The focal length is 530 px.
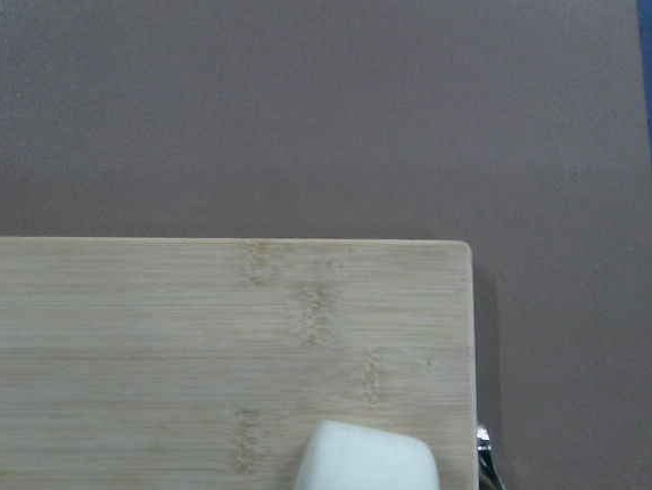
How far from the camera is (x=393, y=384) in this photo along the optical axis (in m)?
0.163

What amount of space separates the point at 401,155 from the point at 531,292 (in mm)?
66

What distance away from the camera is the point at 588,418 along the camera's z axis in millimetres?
178

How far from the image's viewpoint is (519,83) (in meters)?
0.196

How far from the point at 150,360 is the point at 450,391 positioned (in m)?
0.093

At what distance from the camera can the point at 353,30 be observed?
0.198 metres

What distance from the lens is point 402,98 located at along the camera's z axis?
0.194 meters

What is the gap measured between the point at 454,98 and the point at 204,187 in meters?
0.096

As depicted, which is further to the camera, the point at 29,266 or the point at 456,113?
the point at 456,113

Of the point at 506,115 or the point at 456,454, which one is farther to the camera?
the point at 506,115

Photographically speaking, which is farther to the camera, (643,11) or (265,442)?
(643,11)

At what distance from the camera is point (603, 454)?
0.580ft

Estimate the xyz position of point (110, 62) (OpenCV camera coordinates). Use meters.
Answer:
(-0.078, -0.066, 0.194)

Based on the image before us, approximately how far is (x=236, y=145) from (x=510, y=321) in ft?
0.376

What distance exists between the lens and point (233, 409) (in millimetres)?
161

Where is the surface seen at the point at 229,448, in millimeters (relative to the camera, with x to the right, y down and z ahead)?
(-29, 62, 159)

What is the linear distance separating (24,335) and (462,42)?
0.591ft

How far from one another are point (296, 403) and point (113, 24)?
15.1 centimetres

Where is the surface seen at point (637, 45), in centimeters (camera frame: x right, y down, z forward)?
(11.7, -7.5, 19.9)

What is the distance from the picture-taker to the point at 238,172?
18.8 cm

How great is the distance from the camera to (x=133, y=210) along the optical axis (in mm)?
185
